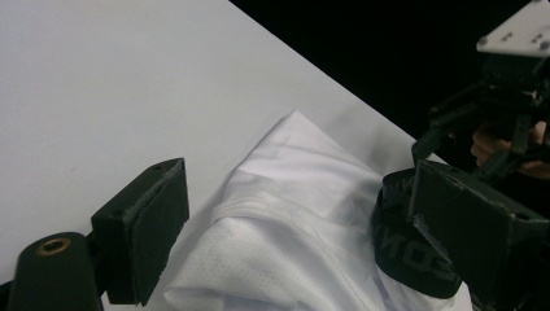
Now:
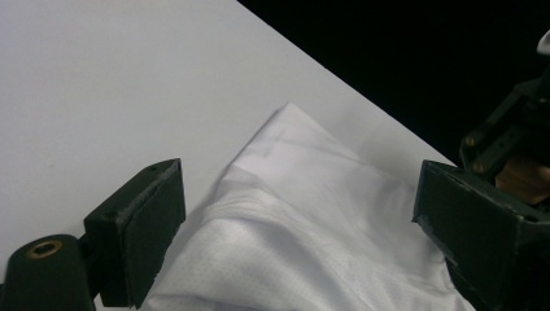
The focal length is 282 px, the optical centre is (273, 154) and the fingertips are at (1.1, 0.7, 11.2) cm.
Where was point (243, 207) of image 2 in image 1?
[248, 207]
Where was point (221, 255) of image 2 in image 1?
[229, 252]
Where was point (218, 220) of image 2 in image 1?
[226, 219]
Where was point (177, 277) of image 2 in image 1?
[189, 272]
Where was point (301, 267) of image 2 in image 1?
[303, 261]
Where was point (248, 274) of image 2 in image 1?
[255, 268]
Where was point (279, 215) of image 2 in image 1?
[282, 214]
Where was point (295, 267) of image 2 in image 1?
[297, 262]
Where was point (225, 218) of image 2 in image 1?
[231, 217]
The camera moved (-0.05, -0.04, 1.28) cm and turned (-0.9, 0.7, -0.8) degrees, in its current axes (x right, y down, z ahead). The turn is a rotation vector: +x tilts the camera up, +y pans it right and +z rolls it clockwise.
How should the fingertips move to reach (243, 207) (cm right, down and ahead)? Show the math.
Same point in image 1: (248, 207)
Lens distortion: small
Corrected for the turn = (248, 207) rotated by (0.9, -0.7, 0.8) degrees = (244, 202)
Shift in y = 202 - 207 = -5 px, too small to triangulate
Estimated depth ≈ 14.5 cm
Right of the camera = (x - centre x) · depth / focal length = (243 - 273) · 14.5 / 282 = -1.5 cm
Down from the camera = (y - centre y) · depth / focal length = (207 - 154) · 14.5 / 282 = 2.7 cm
Offset = (right, down, depth) - fingertips = (-1.5, 2.7, 14.5) - (1.1, 0.7, 11.2) = (-2.6, 2.0, 3.3) cm
Is that point where the fingertips would close? no
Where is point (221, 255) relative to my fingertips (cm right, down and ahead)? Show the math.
Same point in image 1: (229, 252)
Lens distortion: small
Corrected for the turn = (229, 252) rotated by (0.9, -0.7, 0.8) degrees = (224, 247)
Shift in y = 247 - 255 = -8 px, too small to triangulate
Estimated depth ≈ 13.3 cm
Right of the camera = (x - centre x) · depth / focal length = (221 - 273) · 13.3 / 282 = -2.5 cm
Down from the camera = (y - centre y) · depth / focal length = (255 - 154) · 13.3 / 282 = 4.8 cm
Offset = (right, down, depth) - fingertips = (-2.5, 4.8, 13.3) - (1.1, 0.7, 11.2) = (-3.6, 4.1, 2.1) cm
Is that point where the fingertips would close? no
